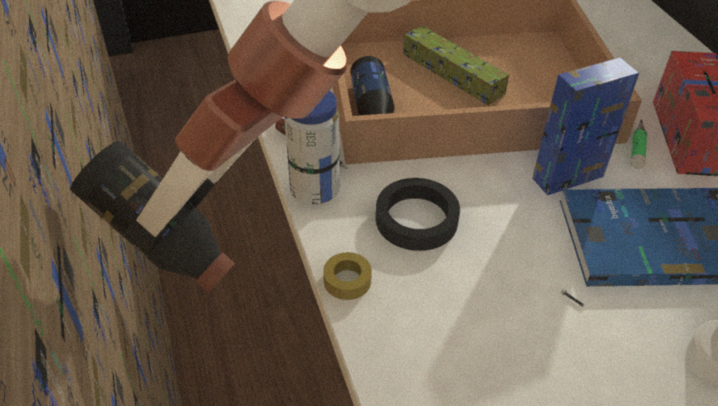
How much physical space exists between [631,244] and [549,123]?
0.579ft

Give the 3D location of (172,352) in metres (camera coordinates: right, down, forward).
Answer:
(-0.407, 0.326, 1.584)

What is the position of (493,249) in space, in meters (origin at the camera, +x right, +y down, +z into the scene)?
(0.163, 0.056, 0.884)

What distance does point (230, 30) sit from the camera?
1223 millimetres

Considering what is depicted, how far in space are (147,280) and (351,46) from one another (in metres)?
0.57

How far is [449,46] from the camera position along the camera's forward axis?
3.684 feet

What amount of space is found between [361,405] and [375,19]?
662mm

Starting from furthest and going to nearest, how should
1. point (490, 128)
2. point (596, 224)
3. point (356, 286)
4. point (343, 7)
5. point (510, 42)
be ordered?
1. point (510, 42)
2. point (490, 128)
3. point (596, 224)
4. point (356, 286)
5. point (343, 7)

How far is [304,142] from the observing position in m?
0.85

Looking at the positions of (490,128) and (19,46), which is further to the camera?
(490,128)

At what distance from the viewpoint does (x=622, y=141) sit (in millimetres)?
1024

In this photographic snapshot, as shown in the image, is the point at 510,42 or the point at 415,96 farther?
the point at 510,42

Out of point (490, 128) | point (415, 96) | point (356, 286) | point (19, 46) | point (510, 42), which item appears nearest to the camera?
point (19, 46)

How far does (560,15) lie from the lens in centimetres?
120.0

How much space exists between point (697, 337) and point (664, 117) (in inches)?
15.63

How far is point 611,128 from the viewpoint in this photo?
35.74 inches

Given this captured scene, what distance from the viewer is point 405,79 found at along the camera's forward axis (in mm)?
1124

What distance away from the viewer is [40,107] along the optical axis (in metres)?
0.59

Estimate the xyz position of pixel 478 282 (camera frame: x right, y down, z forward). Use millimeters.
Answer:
(140, 92, 847)

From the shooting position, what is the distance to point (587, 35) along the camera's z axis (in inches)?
43.52

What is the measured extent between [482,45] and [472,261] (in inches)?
18.40

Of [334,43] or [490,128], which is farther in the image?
[490,128]

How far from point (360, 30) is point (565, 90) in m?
0.43
